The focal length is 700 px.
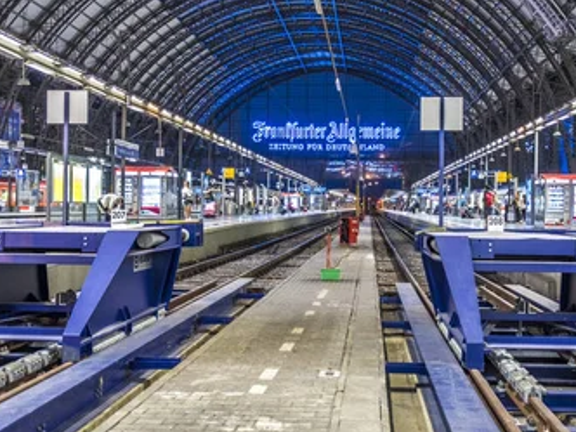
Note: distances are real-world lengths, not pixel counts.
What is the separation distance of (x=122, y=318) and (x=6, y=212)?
2482 cm

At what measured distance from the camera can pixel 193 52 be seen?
180 feet

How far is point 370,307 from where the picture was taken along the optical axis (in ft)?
34.1

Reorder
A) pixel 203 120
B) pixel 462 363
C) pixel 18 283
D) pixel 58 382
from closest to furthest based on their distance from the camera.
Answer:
pixel 58 382
pixel 462 363
pixel 18 283
pixel 203 120

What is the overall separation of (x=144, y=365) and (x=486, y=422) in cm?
333

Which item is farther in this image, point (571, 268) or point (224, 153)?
point (224, 153)

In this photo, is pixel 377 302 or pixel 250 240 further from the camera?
pixel 250 240

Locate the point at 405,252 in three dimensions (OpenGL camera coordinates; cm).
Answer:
(476, -147, -2819)

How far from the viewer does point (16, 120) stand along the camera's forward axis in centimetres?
4015

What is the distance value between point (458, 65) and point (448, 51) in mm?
1460

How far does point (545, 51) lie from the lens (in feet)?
116

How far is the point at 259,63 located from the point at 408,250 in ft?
128

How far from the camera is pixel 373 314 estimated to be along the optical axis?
9.65 meters

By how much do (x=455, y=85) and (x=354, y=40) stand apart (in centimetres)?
932

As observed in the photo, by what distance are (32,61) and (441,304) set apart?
1324 cm

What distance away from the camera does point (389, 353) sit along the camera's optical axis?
27.8ft

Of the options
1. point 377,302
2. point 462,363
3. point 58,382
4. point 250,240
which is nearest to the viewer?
point 58,382

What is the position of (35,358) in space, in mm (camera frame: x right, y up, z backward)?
(-2211, -1249, -6312)

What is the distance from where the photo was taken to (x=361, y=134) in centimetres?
6374

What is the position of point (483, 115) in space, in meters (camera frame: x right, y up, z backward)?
(16.12, 8.30, -56.81)

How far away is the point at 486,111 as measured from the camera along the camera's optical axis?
56.0m

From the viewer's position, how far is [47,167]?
22.6m
